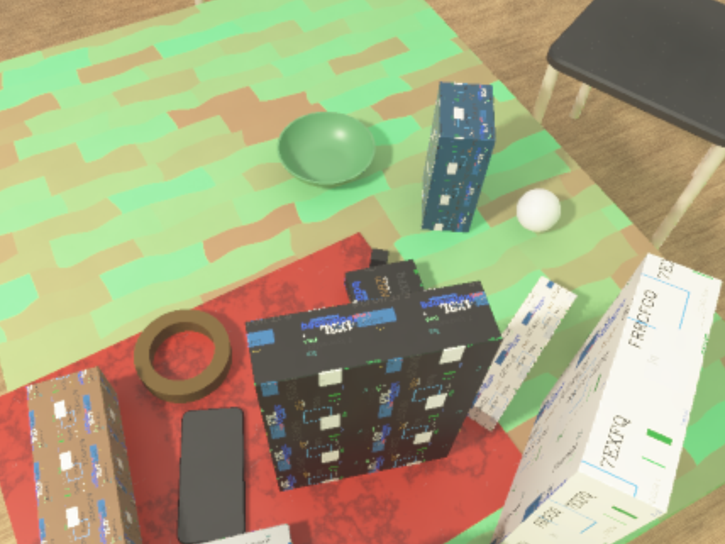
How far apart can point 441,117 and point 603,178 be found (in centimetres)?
125.1

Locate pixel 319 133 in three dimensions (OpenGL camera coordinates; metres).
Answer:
(-0.064, 0.204, -0.974)

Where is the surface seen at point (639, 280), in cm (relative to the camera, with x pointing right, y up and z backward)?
(20.7, -0.6, -50.5)

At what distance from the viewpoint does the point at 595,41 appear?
147.8 centimetres

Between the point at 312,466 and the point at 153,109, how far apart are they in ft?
2.070

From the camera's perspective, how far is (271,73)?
41.79 inches

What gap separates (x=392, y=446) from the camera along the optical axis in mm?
651

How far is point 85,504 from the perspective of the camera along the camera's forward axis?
609mm

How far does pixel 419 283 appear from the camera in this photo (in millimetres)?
816

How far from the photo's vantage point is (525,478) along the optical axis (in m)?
0.632

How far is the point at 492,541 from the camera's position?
67.2cm

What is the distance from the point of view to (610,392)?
45.3 centimetres

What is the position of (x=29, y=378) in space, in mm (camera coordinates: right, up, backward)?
(-390, -125, -758)

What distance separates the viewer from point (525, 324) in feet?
2.572
